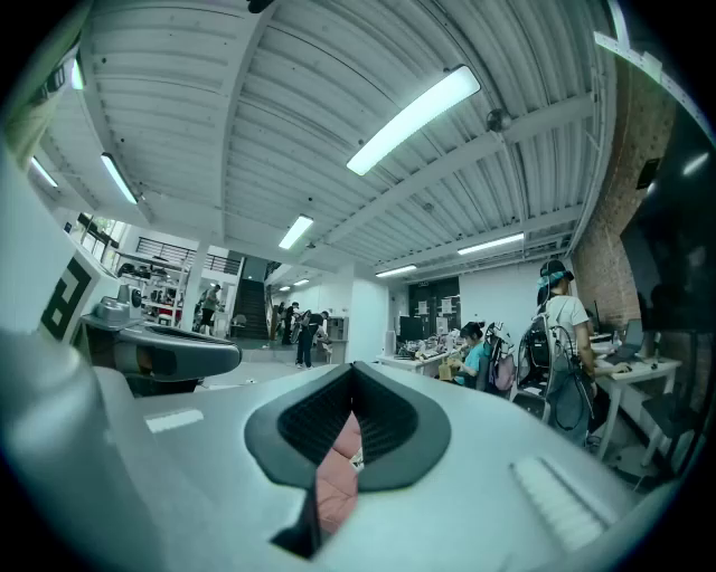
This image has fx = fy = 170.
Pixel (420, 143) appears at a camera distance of 1.39 m.
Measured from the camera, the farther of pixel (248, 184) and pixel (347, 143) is pixel (248, 184).
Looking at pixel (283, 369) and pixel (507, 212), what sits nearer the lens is pixel (507, 212).
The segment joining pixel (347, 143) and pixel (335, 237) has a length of 1.81 m.
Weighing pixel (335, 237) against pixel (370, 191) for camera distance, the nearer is pixel (370, 191).
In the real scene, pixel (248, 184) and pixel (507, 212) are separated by 4.03 m, point to point.
